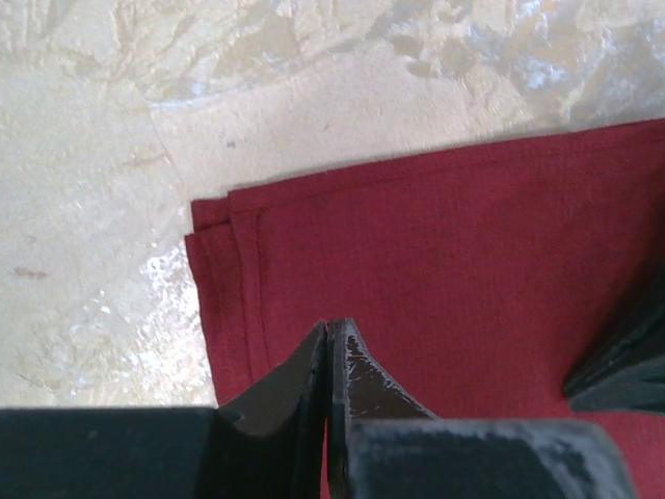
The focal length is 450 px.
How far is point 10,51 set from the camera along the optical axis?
18.8cm

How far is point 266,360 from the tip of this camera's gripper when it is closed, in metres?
0.08

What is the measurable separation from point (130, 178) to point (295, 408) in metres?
0.16

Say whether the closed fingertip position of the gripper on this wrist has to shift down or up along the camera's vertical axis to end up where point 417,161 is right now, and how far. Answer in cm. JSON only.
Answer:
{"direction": "up", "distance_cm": 6.8}

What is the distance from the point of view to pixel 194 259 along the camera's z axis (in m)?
0.20

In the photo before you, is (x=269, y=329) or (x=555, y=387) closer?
(x=269, y=329)

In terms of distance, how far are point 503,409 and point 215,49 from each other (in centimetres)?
22.5

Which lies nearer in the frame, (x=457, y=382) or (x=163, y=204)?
(x=163, y=204)

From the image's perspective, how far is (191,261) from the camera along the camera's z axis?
197 millimetres

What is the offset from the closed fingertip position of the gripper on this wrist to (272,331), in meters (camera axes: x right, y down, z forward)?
(-0.029, 0.012, 0.062)

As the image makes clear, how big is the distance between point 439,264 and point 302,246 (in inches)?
2.64

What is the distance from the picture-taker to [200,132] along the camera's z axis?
20.0cm

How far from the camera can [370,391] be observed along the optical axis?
0.284 feet

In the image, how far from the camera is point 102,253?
0.667 ft

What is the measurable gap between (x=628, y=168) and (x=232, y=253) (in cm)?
19.9

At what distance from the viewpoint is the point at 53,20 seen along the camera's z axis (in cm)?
18.8

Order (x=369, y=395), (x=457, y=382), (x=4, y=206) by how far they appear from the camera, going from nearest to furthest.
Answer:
(x=369, y=395)
(x=4, y=206)
(x=457, y=382)

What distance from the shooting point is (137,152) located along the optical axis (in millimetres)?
199

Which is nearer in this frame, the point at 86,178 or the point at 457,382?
the point at 86,178

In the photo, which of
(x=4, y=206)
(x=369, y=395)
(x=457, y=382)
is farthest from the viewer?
(x=457, y=382)

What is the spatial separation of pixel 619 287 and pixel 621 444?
0.09 metres

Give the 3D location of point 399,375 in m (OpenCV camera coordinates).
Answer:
(0.034, 0.064, 0.223)

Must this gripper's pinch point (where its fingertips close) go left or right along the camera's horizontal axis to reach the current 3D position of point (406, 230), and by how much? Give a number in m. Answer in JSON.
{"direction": "right", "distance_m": 0.034}

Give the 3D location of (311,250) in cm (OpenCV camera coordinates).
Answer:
(-1.0, 0.0, 20.7)

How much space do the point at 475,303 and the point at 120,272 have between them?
0.17 meters

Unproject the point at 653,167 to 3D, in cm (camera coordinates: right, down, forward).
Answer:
(16.4, -4.2, 21.7)

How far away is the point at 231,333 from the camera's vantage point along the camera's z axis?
0.673 ft
